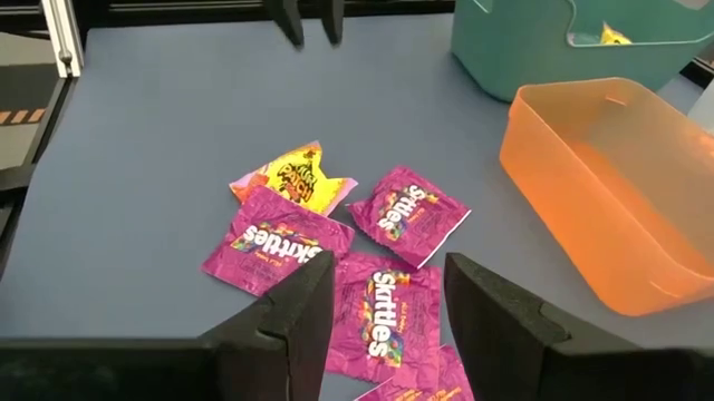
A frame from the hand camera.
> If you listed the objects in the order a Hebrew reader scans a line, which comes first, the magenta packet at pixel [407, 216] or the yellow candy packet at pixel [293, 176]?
the magenta packet
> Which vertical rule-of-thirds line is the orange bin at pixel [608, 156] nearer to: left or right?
right
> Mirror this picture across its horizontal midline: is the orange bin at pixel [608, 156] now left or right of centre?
right
